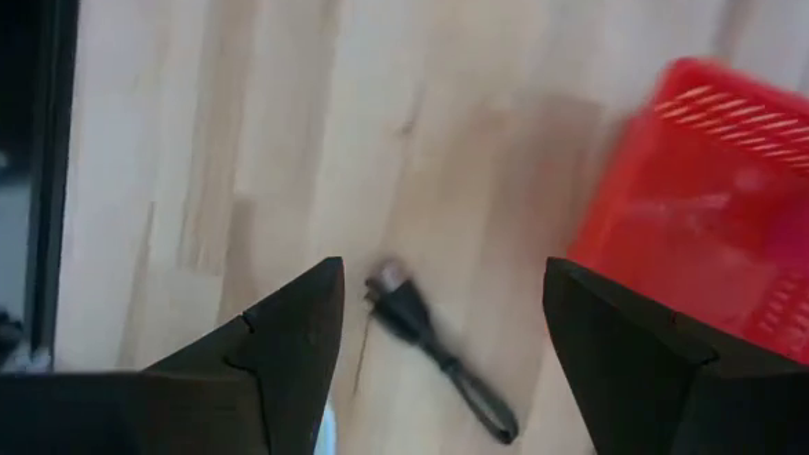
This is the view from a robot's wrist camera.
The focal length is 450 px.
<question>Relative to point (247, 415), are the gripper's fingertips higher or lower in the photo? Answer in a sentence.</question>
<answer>In the photo, the gripper's fingertips appear higher than point (247, 415).</answer>
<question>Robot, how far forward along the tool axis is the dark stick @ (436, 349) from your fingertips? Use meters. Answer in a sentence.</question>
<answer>The along-axis distance from the fingertips to the dark stick @ (436, 349) works out to 0.098 meters.</answer>
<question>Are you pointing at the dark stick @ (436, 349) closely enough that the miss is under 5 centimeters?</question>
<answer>no</answer>
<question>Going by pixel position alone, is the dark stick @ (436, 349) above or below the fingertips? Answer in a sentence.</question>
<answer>The dark stick @ (436, 349) appears below the fingertips in the picture.</answer>
